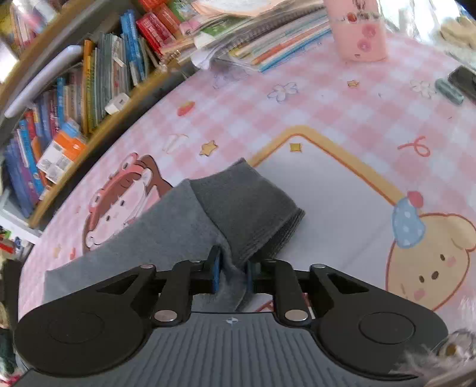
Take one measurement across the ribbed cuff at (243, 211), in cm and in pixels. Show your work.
Actual size ~ 5.4 cm
Endpoints: (216, 227), (281, 190)
Size in the image = sqrt((281 - 216)**2 + (227 - 190)**2) = 75 px
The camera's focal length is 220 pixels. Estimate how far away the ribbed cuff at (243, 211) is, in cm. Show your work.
Depth = focal length * actual size / size in the image = 220 * 5.4 / 75 = 15.8 cm
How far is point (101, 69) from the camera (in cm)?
39.6
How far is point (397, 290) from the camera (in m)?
0.111
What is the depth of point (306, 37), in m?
0.293
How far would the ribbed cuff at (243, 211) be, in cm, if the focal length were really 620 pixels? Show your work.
Depth = focal length * actual size / size in the image = 620 * 5.4 / 75 = 44.6 cm
